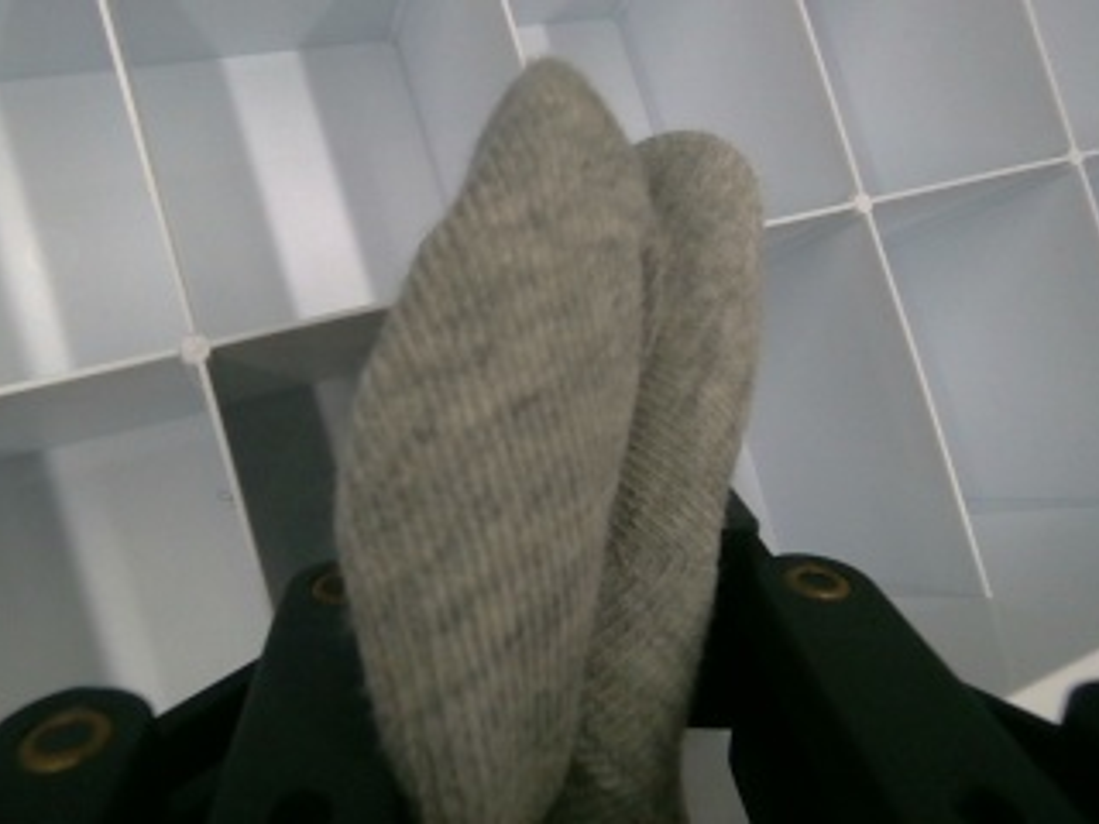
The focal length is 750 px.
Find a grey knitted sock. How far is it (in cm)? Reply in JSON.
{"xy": [499, 382], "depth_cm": 5.6}
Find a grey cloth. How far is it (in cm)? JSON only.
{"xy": [554, 393], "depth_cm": 5.7}
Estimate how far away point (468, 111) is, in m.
0.143
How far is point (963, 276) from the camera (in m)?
0.180
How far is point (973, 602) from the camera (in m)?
0.133
